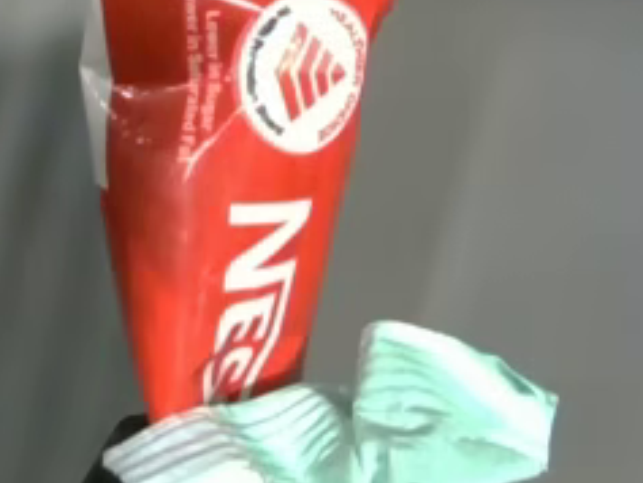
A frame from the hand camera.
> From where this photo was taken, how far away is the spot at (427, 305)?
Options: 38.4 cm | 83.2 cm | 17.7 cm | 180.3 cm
17.7 cm
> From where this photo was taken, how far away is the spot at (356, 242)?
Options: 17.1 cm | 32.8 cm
17.1 cm
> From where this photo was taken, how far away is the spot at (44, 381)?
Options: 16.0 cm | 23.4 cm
16.0 cm
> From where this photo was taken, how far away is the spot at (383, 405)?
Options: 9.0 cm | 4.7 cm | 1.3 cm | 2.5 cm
9.0 cm
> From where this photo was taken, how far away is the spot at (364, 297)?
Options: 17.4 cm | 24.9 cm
17.4 cm
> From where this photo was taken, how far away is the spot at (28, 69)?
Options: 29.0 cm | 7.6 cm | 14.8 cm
14.8 cm
